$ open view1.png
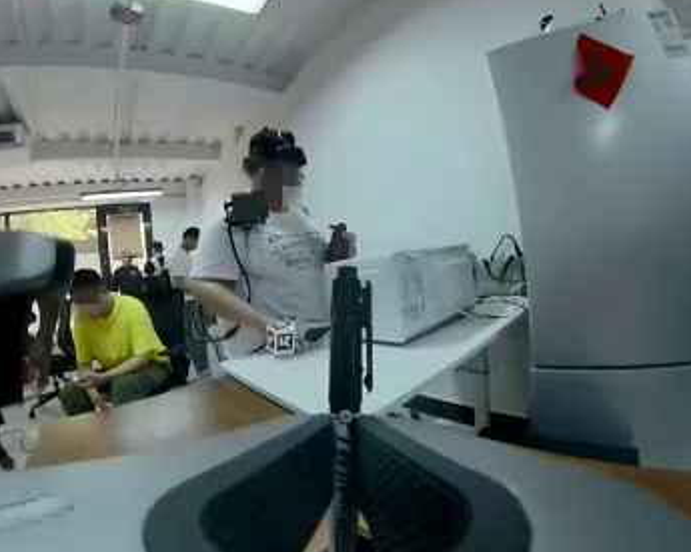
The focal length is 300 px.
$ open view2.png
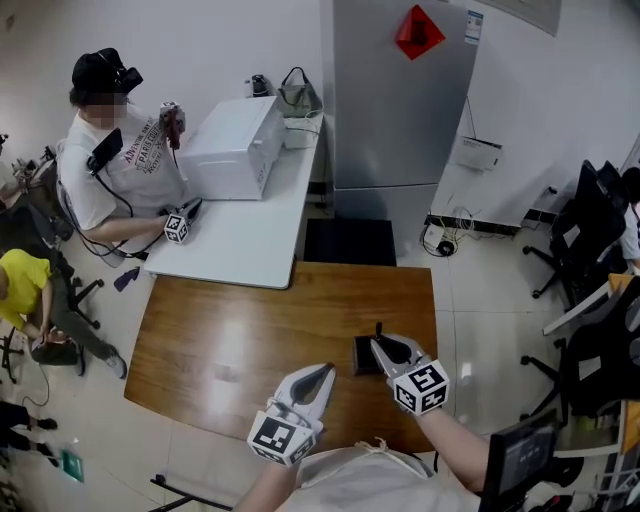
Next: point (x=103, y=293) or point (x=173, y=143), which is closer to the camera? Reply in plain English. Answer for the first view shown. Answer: Point (x=103, y=293) is closer to the camera.
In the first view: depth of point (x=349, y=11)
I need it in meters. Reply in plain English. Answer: Approximately 1.80 m.
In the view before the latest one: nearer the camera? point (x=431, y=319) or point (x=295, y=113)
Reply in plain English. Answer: That would be point (x=431, y=319).
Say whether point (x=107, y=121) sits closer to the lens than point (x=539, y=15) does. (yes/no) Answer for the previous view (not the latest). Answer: no
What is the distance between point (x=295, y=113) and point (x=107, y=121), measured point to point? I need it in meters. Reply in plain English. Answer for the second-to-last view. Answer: roughly 2.16 m
